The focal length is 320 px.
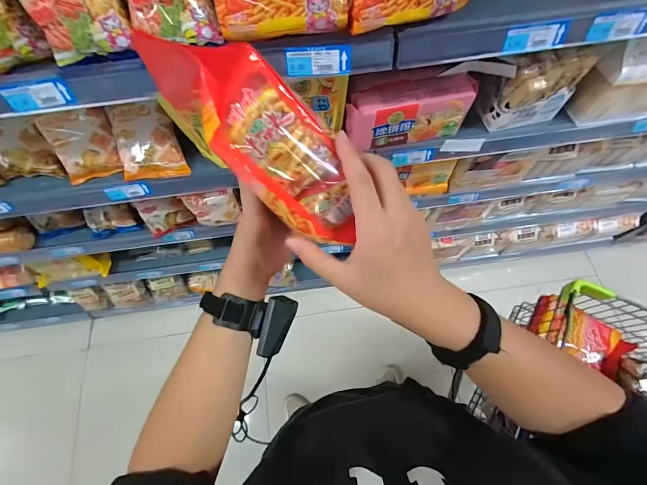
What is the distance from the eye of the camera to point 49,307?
57.01 inches

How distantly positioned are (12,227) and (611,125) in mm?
1594

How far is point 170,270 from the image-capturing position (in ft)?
4.01

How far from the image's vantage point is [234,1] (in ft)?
1.40

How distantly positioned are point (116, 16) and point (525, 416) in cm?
68.8

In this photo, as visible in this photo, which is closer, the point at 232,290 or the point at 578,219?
the point at 232,290

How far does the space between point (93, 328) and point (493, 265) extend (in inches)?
80.69

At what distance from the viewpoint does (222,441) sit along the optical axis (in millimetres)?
347

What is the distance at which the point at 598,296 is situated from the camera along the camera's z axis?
2.330ft

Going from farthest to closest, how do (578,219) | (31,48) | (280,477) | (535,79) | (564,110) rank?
(578,219) > (564,110) > (535,79) > (31,48) > (280,477)

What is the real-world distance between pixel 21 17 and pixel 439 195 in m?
0.95

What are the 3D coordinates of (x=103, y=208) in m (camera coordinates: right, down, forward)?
(-0.620, -0.096, 0.910)

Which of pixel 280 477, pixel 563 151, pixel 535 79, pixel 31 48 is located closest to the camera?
pixel 280 477

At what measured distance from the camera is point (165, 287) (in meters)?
1.40

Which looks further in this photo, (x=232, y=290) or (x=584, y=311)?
(x=584, y=311)

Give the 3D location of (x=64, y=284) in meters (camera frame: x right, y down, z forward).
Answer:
(-0.990, 0.162, 1.238)

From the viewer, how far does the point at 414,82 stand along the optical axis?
66.0cm

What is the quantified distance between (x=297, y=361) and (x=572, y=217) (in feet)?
4.22

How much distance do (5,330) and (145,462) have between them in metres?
1.73

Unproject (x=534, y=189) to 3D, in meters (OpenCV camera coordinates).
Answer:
(0.710, -0.179, 1.090)

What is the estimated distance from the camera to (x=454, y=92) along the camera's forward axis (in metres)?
0.65

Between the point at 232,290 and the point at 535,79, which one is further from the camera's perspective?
the point at 535,79

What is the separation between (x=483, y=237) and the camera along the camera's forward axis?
52.58 inches
